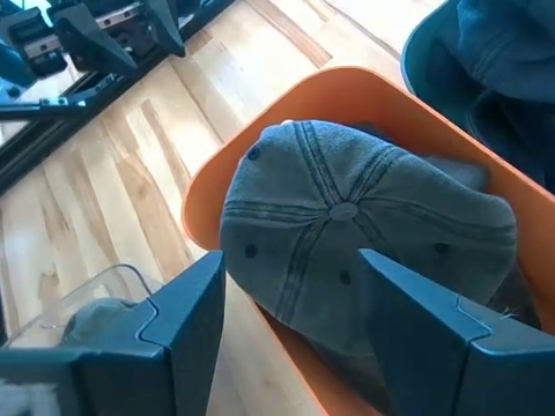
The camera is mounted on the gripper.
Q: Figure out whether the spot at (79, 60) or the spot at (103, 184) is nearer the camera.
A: The nearer to the camera, of the spot at (103, 184) and the spot at (79, 60), is the spot at (79, 60).
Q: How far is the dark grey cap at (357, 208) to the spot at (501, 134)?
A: Measured in 3D, the distance from the dark grey cap at (357, 208) to the spot at (501, 134) is 169 millimeters.
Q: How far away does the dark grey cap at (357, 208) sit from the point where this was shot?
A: The dark grey cap at (357, 208) appears at a camera distance of 215 millimeters.
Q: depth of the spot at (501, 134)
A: Seen from the camera, the spot at (501, 134) lies at a depth of 303 millimeters.
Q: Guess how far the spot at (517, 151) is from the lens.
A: Looking through the camera, the spot at (517, 151) is about 302 millimeters away.
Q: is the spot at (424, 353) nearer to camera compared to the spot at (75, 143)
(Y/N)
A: Y
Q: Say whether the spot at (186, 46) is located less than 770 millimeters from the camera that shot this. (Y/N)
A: Y
